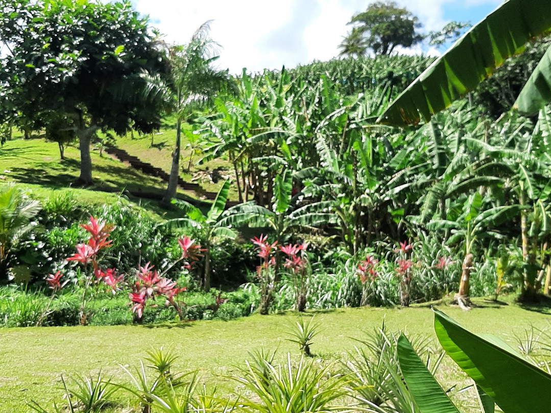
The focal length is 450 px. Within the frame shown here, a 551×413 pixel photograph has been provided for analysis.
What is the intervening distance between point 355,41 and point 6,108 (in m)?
35.9

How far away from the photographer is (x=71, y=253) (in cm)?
909

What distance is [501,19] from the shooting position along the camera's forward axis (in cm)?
250

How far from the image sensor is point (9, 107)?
1309 centimetres

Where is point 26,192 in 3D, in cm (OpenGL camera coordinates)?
(-571, 32, -1034)

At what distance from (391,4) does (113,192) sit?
39.4 meters

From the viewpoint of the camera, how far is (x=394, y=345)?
3078 mm

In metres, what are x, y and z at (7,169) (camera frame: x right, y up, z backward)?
(-9.15, 1.25, -15.39)

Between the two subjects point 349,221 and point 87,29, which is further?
point 87,29

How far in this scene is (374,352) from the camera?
10.8 ft

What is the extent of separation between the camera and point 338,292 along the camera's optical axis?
7.11 meters

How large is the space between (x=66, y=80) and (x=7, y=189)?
5.29 meters

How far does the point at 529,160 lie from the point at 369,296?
4044 millimetres

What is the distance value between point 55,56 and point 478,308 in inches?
524

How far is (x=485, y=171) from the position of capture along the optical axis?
26.6 ft

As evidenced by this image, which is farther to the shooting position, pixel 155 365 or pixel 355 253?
pixel 355 253

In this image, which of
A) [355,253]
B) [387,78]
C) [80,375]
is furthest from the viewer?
[387,78]

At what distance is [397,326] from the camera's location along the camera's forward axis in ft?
17.5

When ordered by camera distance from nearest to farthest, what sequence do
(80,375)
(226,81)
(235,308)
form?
(80,375)
(235,308)
(226,81)

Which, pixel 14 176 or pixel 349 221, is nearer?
pixel 349 221

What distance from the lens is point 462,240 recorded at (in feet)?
28.4

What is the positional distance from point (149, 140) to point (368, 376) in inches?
1055

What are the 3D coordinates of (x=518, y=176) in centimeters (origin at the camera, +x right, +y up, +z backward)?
(416, 51, -770)
